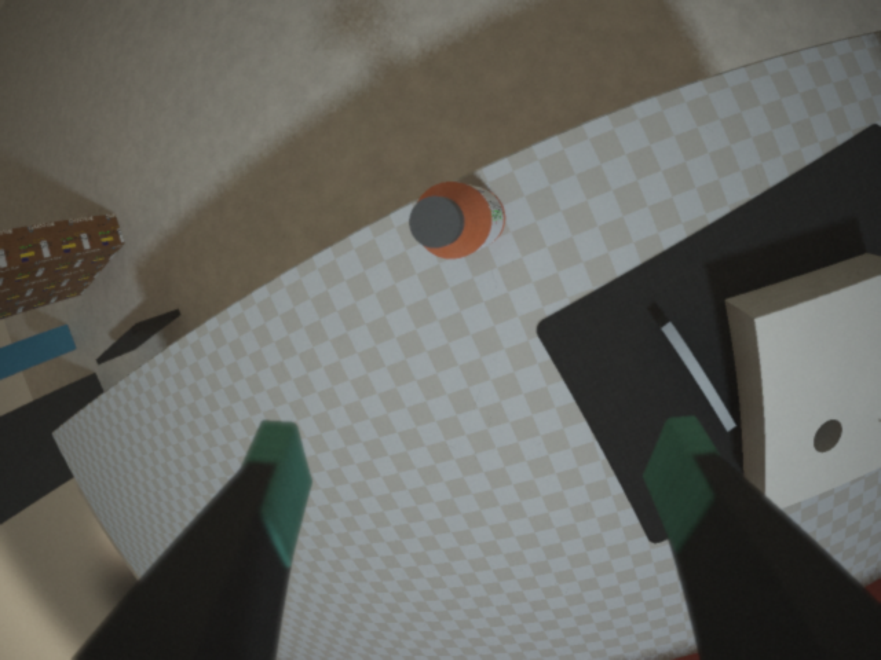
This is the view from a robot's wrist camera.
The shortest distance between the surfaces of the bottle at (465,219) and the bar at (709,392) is 14.9 centimetres.
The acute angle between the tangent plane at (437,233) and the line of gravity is 90°.
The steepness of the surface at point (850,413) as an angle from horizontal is 0°.
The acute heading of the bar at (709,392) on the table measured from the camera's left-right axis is 48°.
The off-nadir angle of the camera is 22°.
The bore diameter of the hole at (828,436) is 3.2 centimetres.
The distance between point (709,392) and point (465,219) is 24.7 centimetres.
